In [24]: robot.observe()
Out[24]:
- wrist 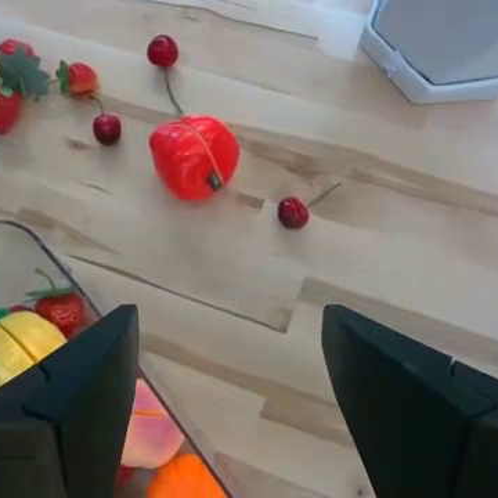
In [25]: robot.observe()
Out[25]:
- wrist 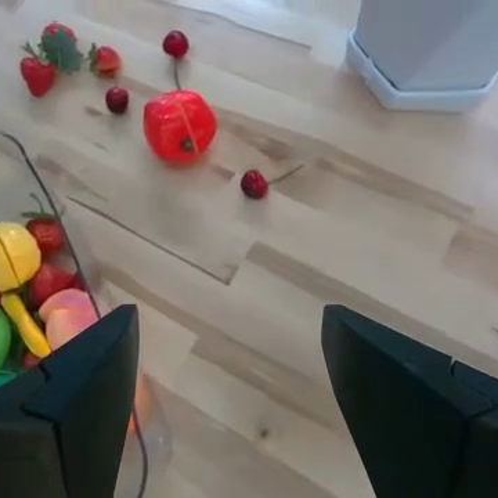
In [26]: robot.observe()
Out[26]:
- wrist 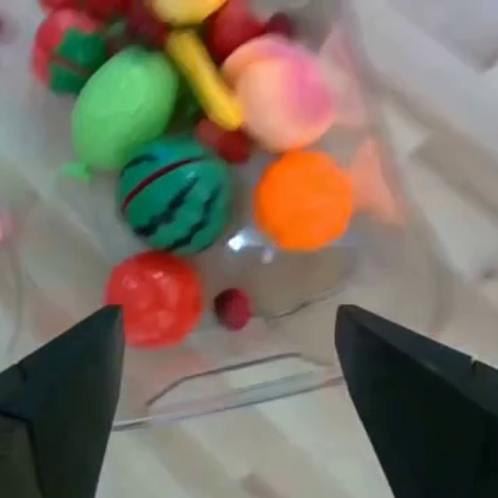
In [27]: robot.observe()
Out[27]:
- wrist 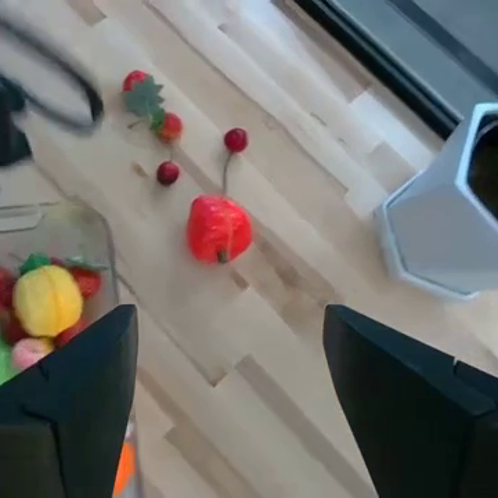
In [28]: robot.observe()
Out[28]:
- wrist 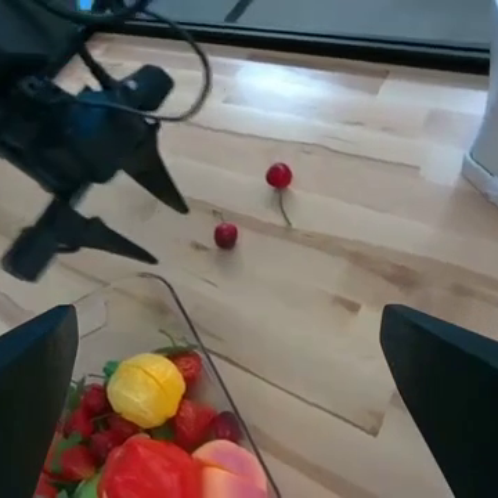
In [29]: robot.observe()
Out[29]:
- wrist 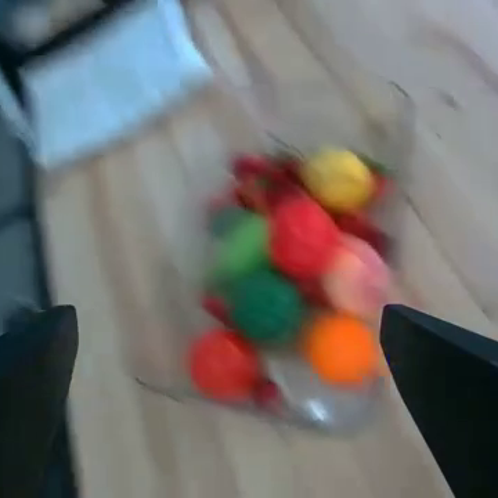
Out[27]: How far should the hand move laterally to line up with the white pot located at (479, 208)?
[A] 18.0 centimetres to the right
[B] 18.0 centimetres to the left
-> [A]
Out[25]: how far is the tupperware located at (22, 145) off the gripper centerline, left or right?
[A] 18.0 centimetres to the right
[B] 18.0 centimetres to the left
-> [B]
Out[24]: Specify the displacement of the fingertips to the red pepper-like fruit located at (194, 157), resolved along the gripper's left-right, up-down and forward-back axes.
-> 1.5 centimetres to the left, 0.6 centimetres up and 20.2 centimetres forward
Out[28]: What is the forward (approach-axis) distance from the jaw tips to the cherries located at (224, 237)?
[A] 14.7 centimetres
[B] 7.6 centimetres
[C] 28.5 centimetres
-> [C]
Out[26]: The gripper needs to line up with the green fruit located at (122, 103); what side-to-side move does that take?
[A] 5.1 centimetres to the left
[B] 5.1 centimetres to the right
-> [A]
